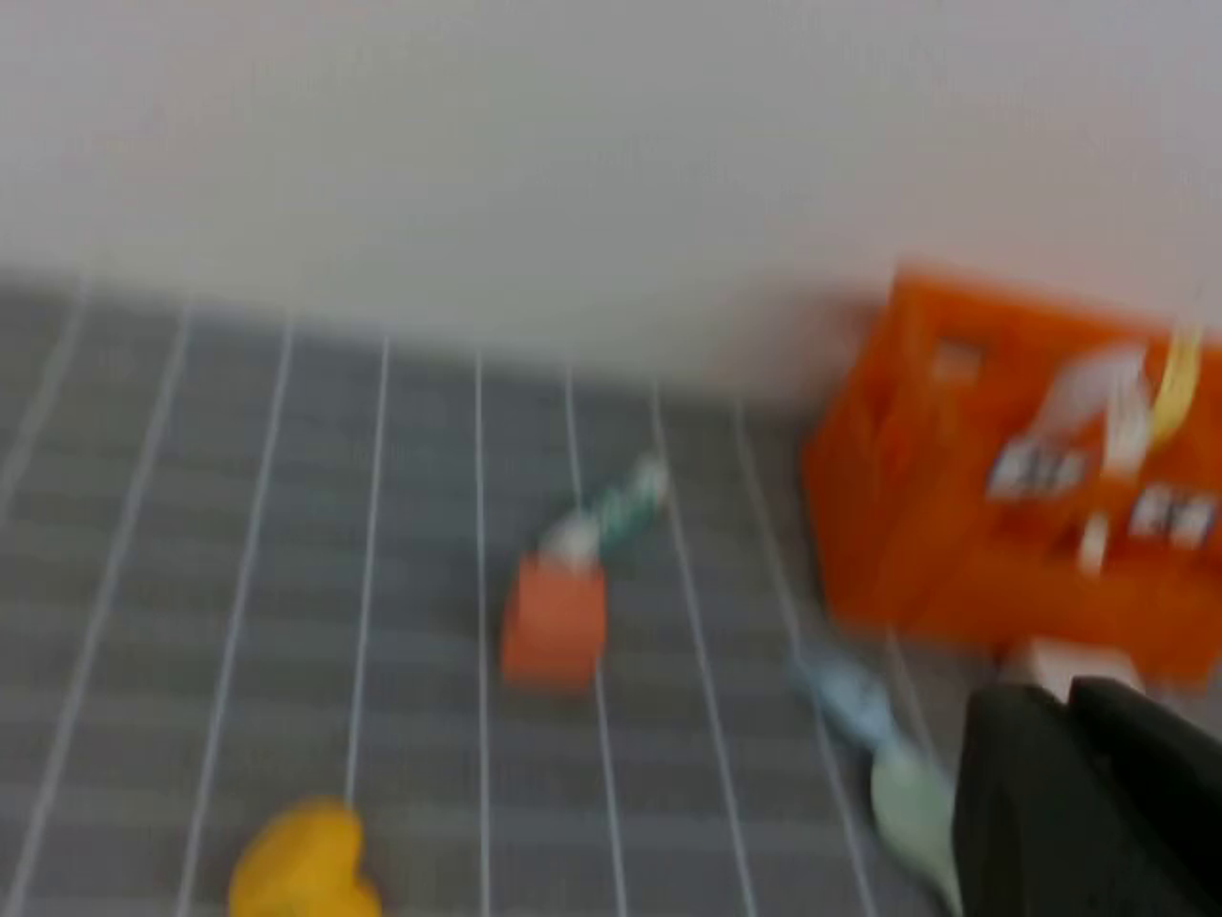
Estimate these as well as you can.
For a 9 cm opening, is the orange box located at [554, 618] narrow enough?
Yep.
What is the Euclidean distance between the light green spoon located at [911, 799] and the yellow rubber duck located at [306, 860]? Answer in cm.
About 25.3 cm.
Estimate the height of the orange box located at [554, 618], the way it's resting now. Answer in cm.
About 3.7 cm.
